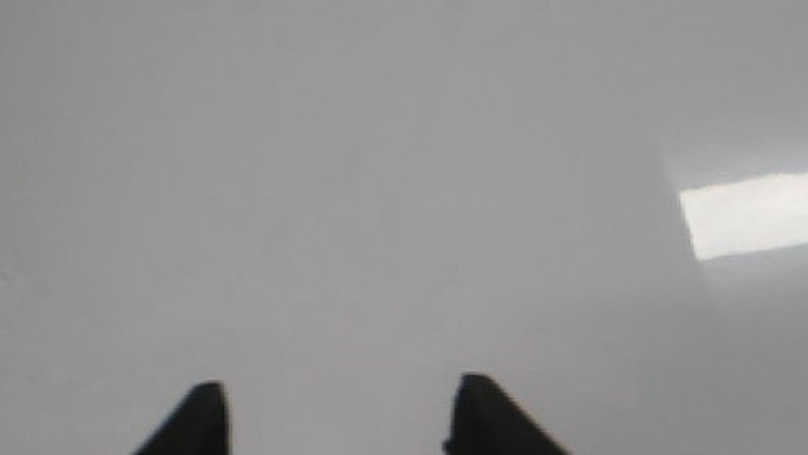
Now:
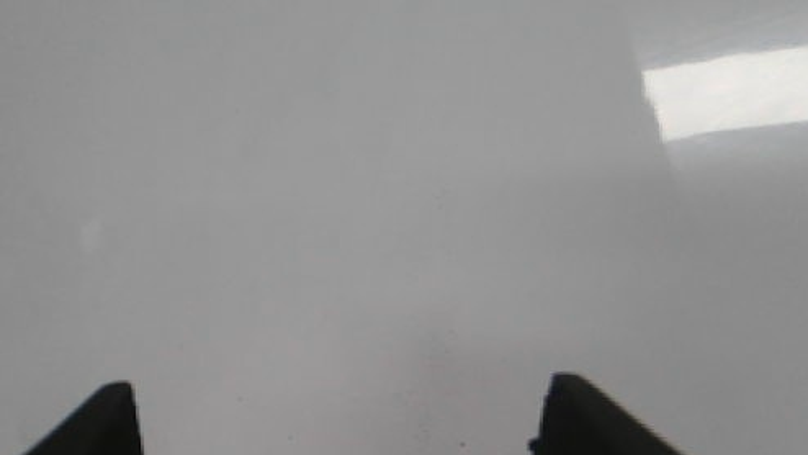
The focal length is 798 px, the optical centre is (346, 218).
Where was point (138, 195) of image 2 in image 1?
[173, 278]
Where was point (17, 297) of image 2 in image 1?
[57, 374]
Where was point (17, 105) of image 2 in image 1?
[67, 199]
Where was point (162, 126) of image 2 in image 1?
[198, 216]
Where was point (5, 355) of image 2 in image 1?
[43, 430]
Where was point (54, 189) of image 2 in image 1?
[97, 274]
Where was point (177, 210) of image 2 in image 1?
[208, 291]
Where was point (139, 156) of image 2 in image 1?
[176, 243]
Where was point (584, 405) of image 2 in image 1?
on the gripper
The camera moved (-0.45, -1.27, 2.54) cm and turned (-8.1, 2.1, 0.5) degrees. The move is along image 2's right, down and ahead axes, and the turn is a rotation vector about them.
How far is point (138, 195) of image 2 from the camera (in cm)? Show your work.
Match in image 1: (173, 278)
Lens distortion: small
With the camera's turn undone = (173, 278) rotated by (8.1, -2.1, -0.5) degrees = (142, 167)
Shift in y = 167 - 195 = -28 px
Pixels from centre = 167 - 218 = -51 px
Depth = (focal length * move down - pixels from centre * move ahead) / shift = (798 * (-1.27) - (-51) * 2.54) / (-28) = (-1013.46 - (-129.54)) / (-28) = -883.92 / (-28) = 31.6 cm
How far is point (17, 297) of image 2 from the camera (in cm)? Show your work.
Match in image 1: (57, 374)
Lens distortion: small
With the camera's turn undone = (57, 374) rotated by (8.1, -2.1, -0.5) degrees = (30, 263)
Shift in y = 263 - 297 = -34 px
Pixels from centre = 263 - 218 = 45 px
Depth = (focal length * move down - pixels from centre * move ahead) / shift = (798 * (-1.27) - 45 * 2.54) / (-34) = (-1013.46 - 114.3) / (-34) = -1127.76 / (-34) = 33.2 cm
